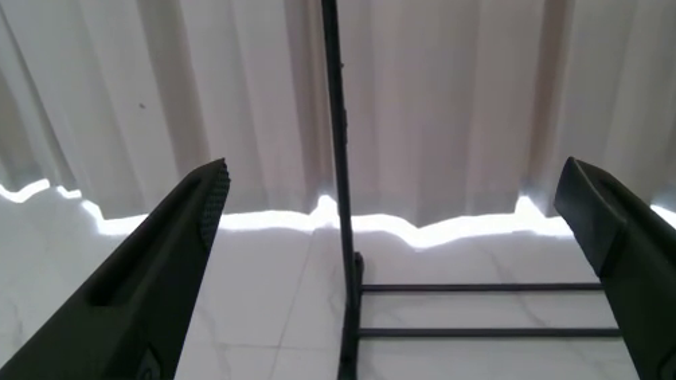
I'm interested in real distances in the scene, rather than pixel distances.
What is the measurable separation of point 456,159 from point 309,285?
1.764 ft

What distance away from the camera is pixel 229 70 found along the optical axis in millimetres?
1186

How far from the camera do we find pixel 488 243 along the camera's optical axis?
1.23 m

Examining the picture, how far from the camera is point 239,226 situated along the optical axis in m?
1.37

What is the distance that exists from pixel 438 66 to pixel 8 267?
1.34 meters

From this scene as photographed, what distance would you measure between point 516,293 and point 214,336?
737 millimetres

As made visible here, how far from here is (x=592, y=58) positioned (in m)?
1.05

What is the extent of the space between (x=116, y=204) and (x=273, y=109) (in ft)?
1.94

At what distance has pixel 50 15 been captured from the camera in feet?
3.68

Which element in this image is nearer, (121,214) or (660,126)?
(660,126)

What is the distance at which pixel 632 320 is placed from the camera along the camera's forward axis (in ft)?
0.53

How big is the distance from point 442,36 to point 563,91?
0.34m

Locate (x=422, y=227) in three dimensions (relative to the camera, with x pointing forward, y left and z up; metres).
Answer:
(1.305, -0.255, -0.112)

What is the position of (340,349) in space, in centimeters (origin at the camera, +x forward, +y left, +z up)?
(93.2, -0.7, -33.9)

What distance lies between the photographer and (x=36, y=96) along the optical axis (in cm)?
142.0

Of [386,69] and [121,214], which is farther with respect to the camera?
[121,214]

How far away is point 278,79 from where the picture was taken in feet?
3.88

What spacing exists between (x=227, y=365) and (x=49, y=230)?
862 mm

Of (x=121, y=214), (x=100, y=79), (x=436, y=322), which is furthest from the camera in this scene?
(x=121, y=214)

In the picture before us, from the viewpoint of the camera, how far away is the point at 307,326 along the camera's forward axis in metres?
1.03

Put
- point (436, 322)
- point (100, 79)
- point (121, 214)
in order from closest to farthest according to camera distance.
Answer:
point (436, 322), point (100, 79), point (121, 214)

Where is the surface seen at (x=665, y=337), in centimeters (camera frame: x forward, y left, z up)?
(14.3, -11.1, -5.0)

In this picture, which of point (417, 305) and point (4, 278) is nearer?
point (417, 305)
